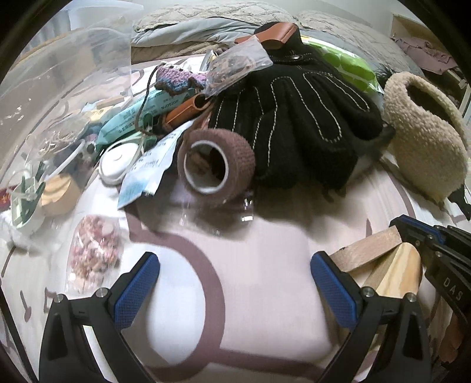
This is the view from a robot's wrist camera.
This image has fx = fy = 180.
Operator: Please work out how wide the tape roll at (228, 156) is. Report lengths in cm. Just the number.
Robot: 4.7
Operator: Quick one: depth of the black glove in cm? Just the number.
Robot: 9.4
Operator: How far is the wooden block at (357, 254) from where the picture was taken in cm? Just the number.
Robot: 9.7
